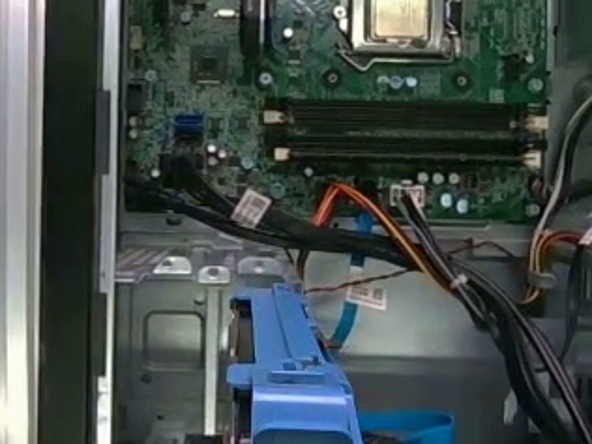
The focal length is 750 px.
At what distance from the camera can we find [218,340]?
0.446 m

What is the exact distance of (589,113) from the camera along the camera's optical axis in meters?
0.436

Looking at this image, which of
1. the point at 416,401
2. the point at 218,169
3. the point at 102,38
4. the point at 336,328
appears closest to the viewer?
the point at 102,38

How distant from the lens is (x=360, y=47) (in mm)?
429

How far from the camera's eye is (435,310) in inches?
18.24

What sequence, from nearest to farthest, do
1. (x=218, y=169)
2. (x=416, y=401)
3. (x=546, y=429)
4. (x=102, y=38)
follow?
(x=102, y=38) < (x=546, y=429) < (x=218, y=169) < (x=416, y=401)

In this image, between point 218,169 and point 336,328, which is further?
point 218,169

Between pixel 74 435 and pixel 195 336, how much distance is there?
18.1cm

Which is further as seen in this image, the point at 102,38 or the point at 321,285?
the point at 321,285

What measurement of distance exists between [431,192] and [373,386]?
12.5 cm

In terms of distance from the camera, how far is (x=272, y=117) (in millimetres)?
413

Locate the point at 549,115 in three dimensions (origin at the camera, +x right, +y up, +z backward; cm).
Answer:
(15.1, 6.4, -45.2)

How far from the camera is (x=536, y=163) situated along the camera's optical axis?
44.4 cm

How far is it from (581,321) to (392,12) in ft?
0.649

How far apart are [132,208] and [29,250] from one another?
75 millimetres

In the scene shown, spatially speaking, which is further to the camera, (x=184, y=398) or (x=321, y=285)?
(x=184, y=398)

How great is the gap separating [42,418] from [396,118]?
0.256m

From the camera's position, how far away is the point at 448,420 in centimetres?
30.7

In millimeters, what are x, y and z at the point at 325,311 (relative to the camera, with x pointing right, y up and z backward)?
(15, -47, -399)

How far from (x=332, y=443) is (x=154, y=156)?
310mm

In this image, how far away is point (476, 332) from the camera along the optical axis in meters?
0.465

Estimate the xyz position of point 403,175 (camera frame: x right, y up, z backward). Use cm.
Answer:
(6.1, 2.7, -43.2)

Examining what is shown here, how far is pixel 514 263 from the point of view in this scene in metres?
0.453
